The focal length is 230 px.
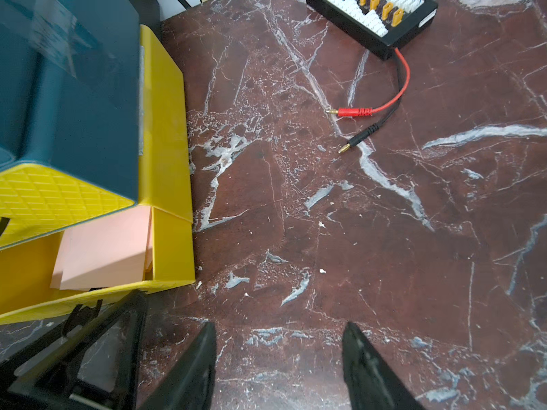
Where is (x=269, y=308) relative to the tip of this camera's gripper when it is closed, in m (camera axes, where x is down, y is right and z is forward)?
(0.039, -0.006, 0.118)

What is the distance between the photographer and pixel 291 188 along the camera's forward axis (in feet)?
0.786

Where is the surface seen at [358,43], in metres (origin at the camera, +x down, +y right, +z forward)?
(-0.177, 0.100, 0.267)

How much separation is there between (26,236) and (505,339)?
386 millimetres

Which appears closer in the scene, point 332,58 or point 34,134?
point 34,134

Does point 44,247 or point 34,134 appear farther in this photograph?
point 44,247

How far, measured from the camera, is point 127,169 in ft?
0.584

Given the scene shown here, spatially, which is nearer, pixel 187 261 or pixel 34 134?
pixel 34 134

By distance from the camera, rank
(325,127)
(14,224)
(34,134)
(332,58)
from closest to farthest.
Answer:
1. (34,134)
2. (14,224)
3. (325,127)
4. (332,58)

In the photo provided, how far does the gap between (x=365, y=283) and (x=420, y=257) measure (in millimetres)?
50

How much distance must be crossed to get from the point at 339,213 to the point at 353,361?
0.491 ft

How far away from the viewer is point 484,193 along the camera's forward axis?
193mm

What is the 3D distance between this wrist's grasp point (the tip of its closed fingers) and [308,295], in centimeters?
11.9

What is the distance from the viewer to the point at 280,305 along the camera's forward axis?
21.2 cm

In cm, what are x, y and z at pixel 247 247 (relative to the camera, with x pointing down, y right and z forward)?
(4.1, -2.7, 23.5)

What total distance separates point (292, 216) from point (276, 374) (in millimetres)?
129

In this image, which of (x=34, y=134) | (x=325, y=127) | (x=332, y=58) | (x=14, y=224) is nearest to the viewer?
(x=34, y=134)

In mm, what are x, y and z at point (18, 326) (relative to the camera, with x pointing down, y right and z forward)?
(136, -305, 282)

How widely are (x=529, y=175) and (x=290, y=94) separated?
0.233m

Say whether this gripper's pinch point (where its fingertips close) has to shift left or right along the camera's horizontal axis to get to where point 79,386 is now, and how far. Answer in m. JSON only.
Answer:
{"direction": "left", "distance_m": 0.117}

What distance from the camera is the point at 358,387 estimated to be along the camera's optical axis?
7.9 cm

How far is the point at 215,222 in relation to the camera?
0.826 feet

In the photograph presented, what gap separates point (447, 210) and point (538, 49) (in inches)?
6.93

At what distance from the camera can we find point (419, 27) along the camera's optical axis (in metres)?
0.240

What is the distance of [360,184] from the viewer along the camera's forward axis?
0.223 meters

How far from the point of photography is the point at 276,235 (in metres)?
0.230

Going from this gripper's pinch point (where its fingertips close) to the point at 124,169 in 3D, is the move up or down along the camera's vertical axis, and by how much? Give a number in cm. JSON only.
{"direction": "up", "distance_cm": 7.4}
